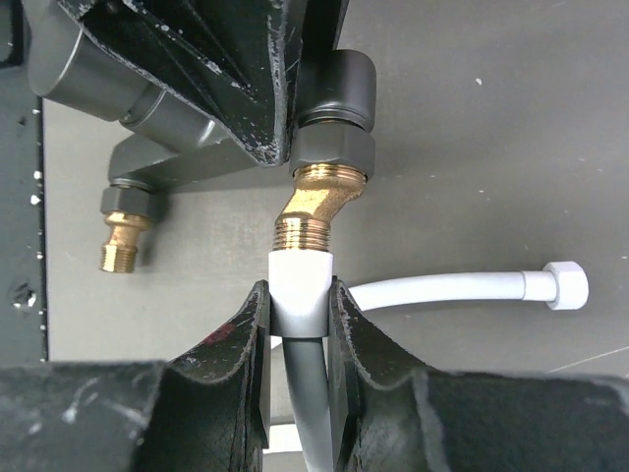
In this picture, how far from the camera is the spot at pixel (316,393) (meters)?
approx. 0.123 m
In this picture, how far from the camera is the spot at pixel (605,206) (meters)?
approx. 0.205 m
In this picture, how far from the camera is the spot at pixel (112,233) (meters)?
approx. 0.227 m
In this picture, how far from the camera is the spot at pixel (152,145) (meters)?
approx. 0.200 m
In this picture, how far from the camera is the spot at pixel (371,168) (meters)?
approx. 0.134 m
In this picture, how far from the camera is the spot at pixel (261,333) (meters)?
approx. 0.102 m
